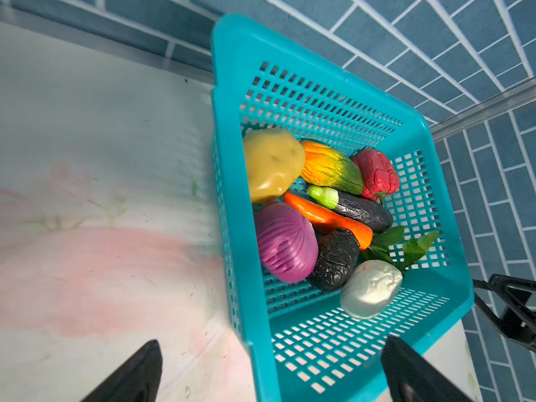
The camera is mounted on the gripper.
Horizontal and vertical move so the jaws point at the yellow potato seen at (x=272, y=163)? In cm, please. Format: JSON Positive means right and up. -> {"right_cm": 0.3, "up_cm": 2.5}
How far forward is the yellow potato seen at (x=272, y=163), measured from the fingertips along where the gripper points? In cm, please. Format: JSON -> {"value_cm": 16.6}
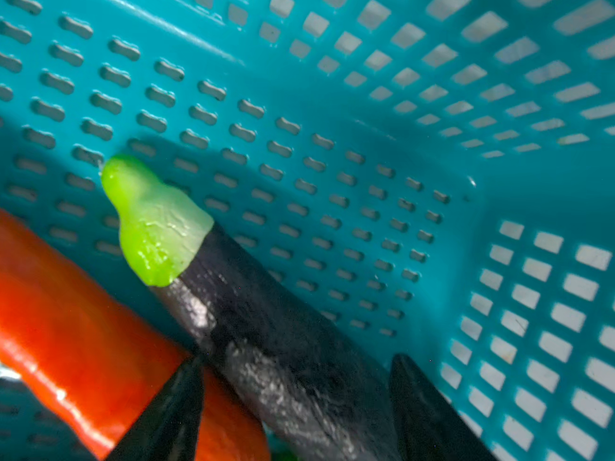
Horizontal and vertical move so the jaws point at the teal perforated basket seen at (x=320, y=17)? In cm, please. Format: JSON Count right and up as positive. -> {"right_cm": 1.0, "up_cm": 8.8}
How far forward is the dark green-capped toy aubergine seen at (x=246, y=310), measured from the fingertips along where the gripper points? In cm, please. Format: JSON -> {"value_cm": 0.9}
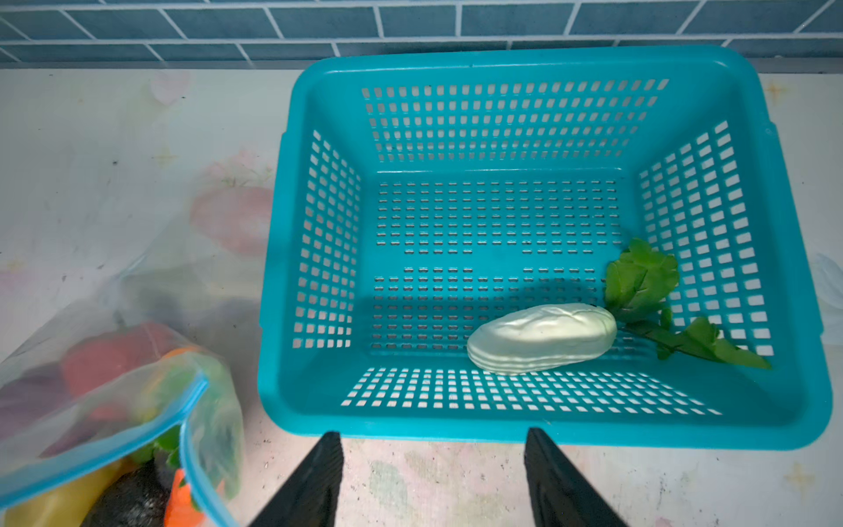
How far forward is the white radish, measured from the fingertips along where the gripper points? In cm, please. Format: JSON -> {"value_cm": 13.1}
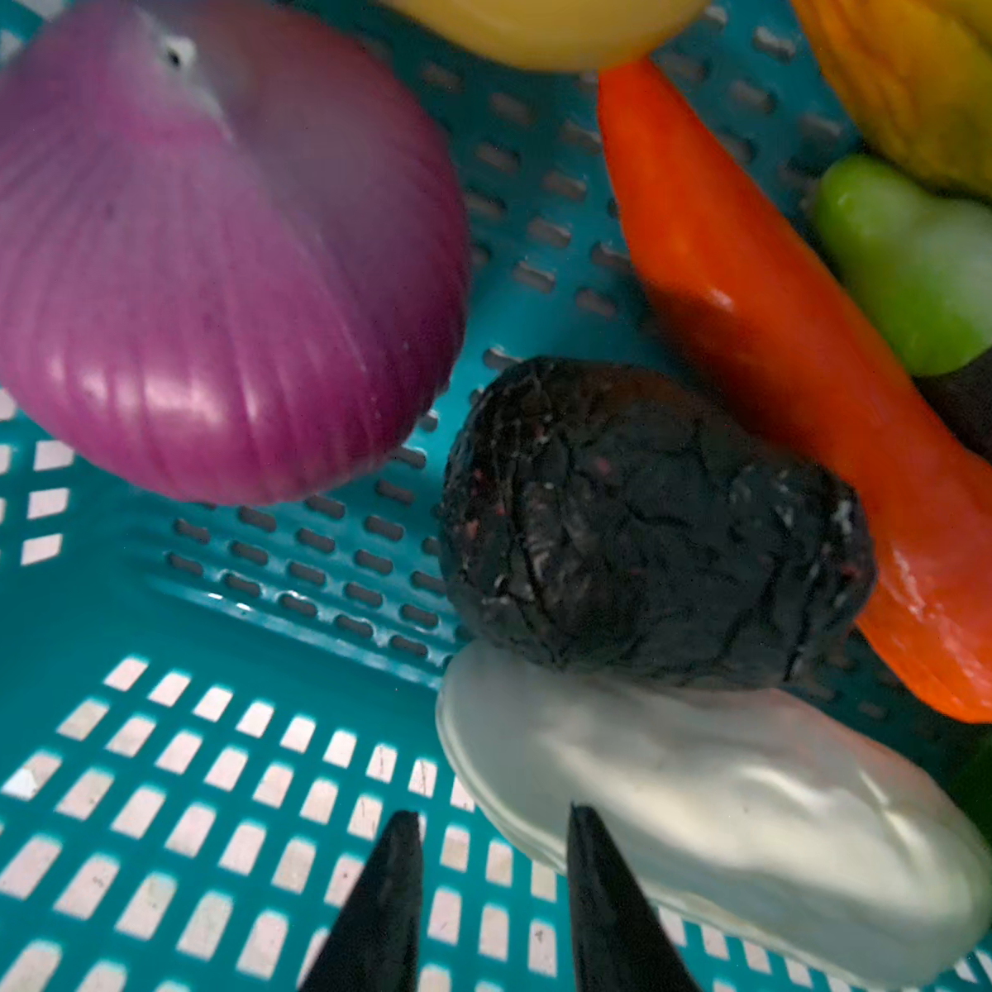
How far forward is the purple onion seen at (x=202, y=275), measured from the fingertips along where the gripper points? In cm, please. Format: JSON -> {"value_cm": 1.0}
